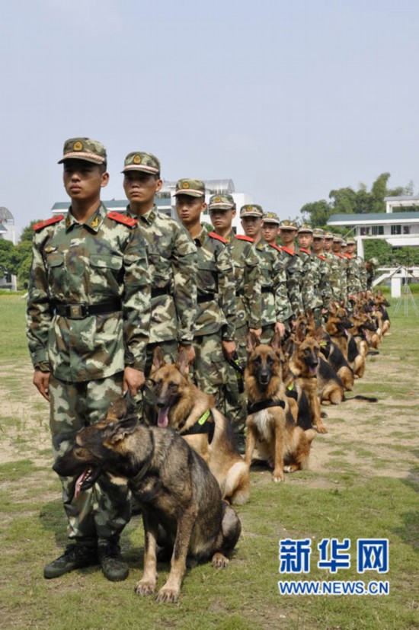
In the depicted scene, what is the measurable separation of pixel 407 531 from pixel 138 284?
274cm

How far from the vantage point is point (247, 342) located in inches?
296

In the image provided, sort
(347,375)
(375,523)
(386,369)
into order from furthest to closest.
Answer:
(386,369) > (347,375) > (375,523)

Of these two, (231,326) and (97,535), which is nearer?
(97,535)

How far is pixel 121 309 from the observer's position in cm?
454

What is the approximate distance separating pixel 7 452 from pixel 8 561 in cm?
328

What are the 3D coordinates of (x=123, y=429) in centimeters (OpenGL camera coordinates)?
(-48, -64, -391)

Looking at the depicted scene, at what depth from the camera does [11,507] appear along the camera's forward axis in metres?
5.79

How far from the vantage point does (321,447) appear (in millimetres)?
8242

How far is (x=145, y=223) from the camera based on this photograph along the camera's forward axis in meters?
5.73

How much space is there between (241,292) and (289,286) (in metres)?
3.38

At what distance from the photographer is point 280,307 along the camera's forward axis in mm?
10062

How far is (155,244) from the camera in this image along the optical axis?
564 cm

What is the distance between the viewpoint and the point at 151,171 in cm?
575

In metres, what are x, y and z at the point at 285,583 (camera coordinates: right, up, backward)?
(0.46, -1.64, -4.24)

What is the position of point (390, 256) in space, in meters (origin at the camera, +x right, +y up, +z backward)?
(15.57, 5.05, -59.88)

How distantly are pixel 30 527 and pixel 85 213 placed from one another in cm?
246

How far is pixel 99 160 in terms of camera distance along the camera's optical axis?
14.5 feet

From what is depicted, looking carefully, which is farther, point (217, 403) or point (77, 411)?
point (217, 403)

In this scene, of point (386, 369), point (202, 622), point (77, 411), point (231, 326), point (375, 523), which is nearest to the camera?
point (202, 622)

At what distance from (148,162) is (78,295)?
179 cm

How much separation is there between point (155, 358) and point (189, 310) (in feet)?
1.81

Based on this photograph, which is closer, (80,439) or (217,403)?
(80,439)
